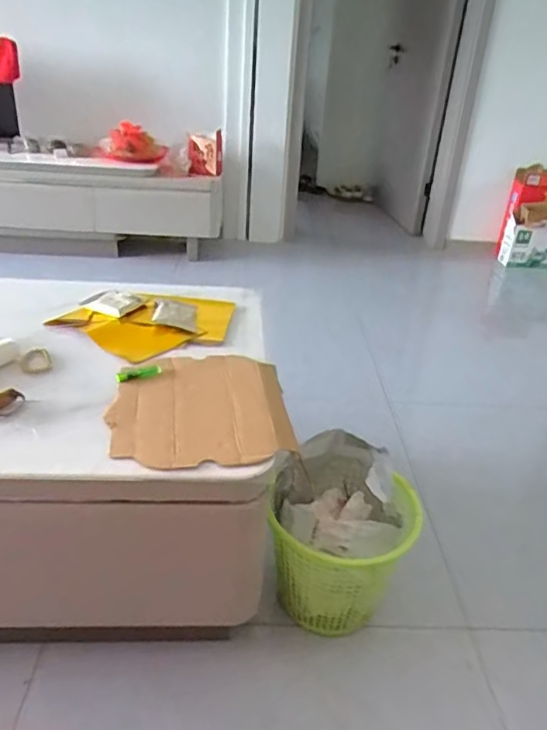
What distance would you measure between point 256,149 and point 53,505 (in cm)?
208.0

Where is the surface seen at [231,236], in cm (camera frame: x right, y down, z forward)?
(-19.8, -60.0, 269.7)

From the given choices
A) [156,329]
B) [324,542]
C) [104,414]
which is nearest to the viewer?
[104,414]

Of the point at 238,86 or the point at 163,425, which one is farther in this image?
the point at 238,86

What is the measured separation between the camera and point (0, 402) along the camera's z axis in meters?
0.908

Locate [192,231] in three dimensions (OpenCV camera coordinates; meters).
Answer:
(-0.358, -0.590, 2.546)

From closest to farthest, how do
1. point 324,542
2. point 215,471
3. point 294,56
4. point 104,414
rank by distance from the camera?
point 215,471 → point 104,414 → point 324,542 → point 294,56

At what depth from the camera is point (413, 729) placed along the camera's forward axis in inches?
38.08

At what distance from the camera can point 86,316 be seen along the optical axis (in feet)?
3.838

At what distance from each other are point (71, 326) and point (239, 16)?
1.740 meters

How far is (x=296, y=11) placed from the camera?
2212 mm

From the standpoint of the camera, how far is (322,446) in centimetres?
113.3

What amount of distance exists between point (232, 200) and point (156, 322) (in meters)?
1.611

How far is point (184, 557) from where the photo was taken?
910mm

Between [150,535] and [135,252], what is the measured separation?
76.13 inches

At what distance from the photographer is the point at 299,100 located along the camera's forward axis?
8.101 ft

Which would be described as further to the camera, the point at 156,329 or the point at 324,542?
the point at 156,329

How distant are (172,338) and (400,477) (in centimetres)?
51.7

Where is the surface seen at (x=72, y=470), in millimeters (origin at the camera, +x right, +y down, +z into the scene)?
(-273, 143, 783)

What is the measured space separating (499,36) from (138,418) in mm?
2441

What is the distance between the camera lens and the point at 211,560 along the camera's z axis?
91.6 centimetres

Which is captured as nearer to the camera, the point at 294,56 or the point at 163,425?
the point at 163,425

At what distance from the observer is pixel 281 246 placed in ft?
9.192
